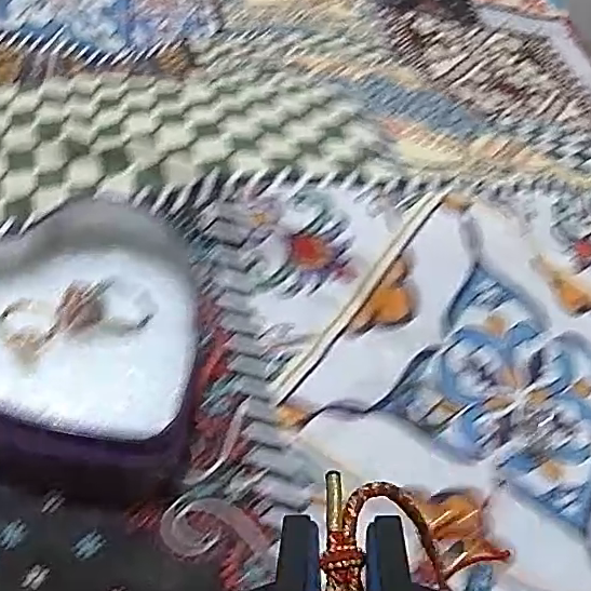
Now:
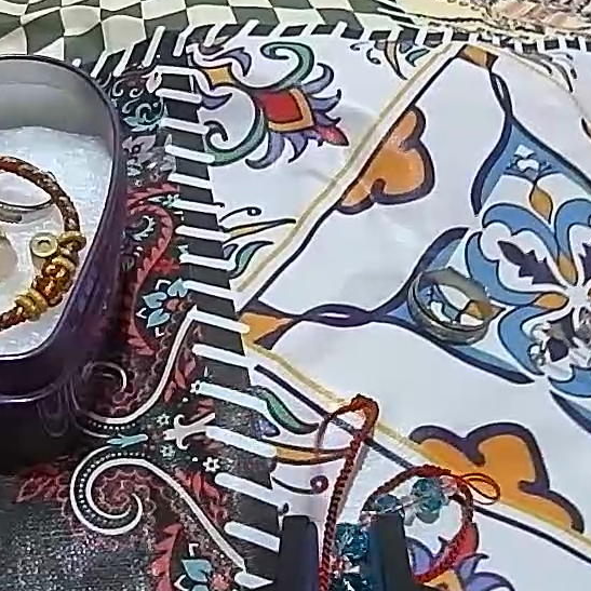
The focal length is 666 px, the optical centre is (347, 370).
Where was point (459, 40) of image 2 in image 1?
[442, 188]
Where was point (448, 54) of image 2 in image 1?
[433, 203]
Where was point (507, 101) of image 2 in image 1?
[475, 243]
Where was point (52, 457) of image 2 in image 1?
[149, 501]
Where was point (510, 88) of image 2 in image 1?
[479, 231]
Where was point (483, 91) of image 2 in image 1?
[456, 239]
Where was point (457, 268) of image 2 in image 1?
[430, 378]
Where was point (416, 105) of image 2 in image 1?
[406, 250]
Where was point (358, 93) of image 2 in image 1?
[363, 240]
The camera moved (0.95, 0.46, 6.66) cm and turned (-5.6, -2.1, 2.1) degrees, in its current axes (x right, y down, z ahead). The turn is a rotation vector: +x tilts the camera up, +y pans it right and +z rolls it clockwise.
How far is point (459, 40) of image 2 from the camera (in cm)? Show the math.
Match in image 1: (442, 188)
Lens distortion: too large to triangulate
Depth by eye: about 20.8 cm
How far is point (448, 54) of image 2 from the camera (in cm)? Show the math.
Match in image 1: (433, 203)
Lens distortion: too large to triangulate
Depth by eye: about 19.9 cm
